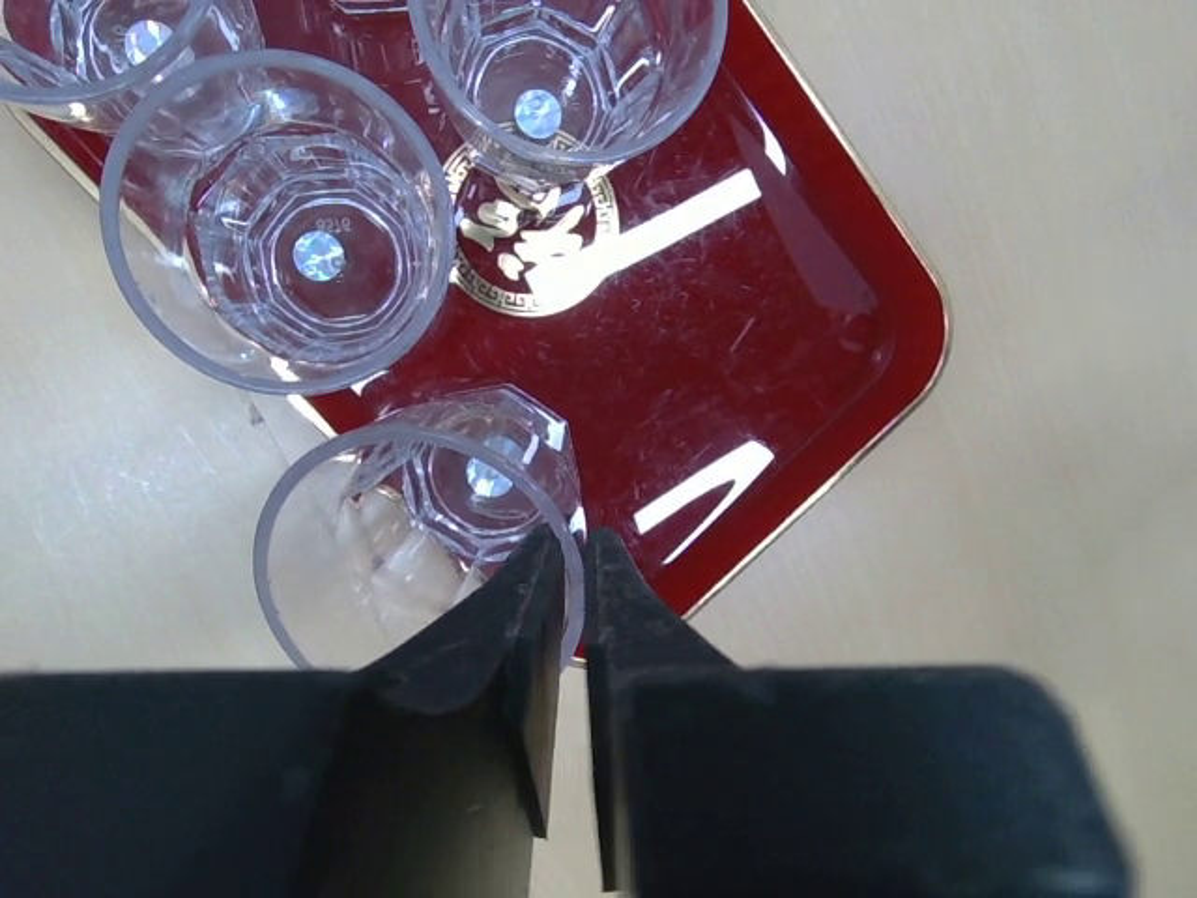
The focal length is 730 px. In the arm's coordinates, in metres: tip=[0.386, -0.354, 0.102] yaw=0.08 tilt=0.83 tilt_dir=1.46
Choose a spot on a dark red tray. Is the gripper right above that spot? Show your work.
Dark red tray: pixel (737, 365)
Where the gripper would land: (533, 491)
Offset right in the image ~ 0.064 m
Offset up in the image ~ 0.038 m
Image right, in the arm's axes = (cos(yaw), sin(yaw)) = (cos(0.08), sin(0.08)) = (0.997, 0.080)
Image up, in the arm's axes = (-sin(yaw), cos(yaw)) = (-0.080, 0.997)
Move = offset right * image right + offset up * image up = 0.064 * (0.997, 0.080) + 0.038 * (-0.080, 0.997) = (0.061, 0.043) m
Target = tip + move = (0.386, -0.354) + (0.061, 0.043) = (0.447, -0.311) m
Distance to move = sqrt(0.061**2 + 0.043**2) = 0.075 m
Lined up (within 0.02 m)? 0.075 >= 0.02, so no
